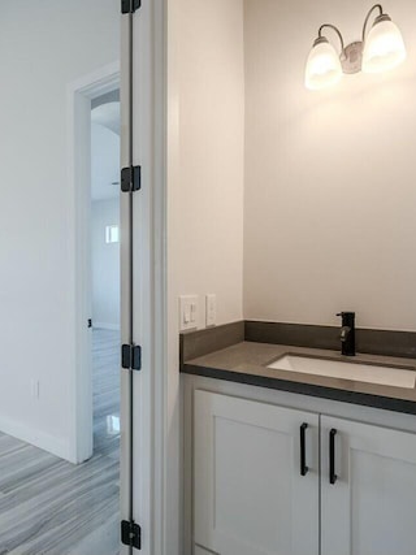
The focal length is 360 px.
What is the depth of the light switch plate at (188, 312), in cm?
138.8
